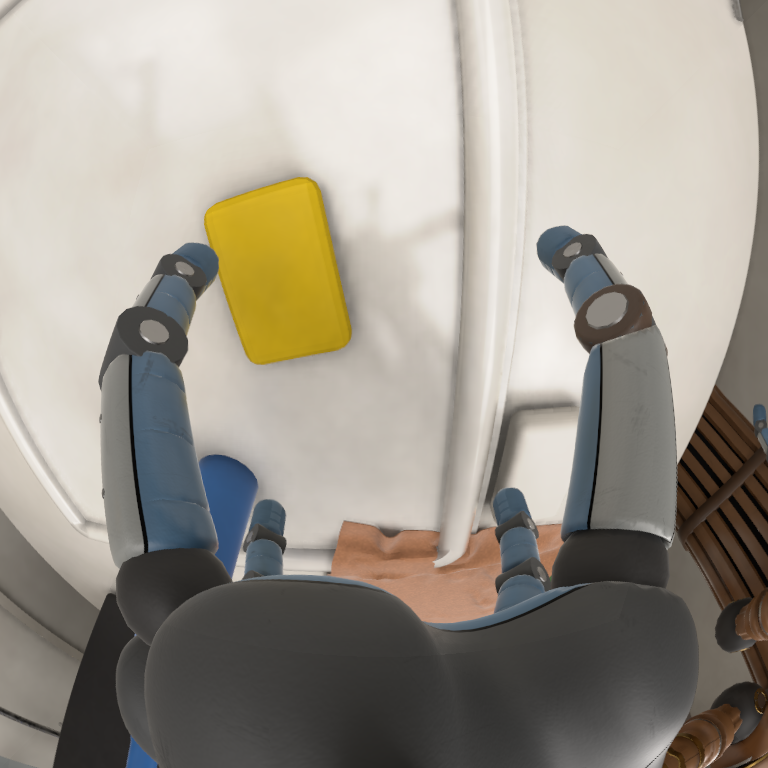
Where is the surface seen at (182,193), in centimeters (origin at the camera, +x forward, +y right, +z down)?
(19.1, -14.2, -13.4)

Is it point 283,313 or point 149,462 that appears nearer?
point 149,462

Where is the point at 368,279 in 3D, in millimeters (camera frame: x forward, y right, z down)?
(232, -11, -72)

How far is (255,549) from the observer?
165 mm

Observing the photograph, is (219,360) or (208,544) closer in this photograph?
(208,544)

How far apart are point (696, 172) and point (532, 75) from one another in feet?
0.603

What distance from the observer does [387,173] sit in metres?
0.195

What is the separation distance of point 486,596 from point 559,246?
587 millimetres

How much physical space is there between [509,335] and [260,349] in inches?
7.26

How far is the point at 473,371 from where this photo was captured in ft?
0.822

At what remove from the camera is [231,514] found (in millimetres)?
266

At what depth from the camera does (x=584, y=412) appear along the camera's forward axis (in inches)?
2.61

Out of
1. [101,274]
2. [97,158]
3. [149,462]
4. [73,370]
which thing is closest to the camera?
[149,462]

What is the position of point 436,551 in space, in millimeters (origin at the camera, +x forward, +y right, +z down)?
(383, 63, 202)

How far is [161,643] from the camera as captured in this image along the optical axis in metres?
0.025

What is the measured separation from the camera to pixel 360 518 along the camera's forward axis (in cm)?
35.9

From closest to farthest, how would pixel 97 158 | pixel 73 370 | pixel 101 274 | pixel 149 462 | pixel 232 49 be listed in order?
pixel 149 462 → pixel 232 49 → pixel 97 158 → pixel 101 274 → pixel 73 370

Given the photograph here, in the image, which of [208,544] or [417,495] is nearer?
[208,544]

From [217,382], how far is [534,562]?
26.3 cm

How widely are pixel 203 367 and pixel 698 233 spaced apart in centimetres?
47.0

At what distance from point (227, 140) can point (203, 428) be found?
244 millimetres

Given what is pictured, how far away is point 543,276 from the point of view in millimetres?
241

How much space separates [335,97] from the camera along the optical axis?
0.546 ft
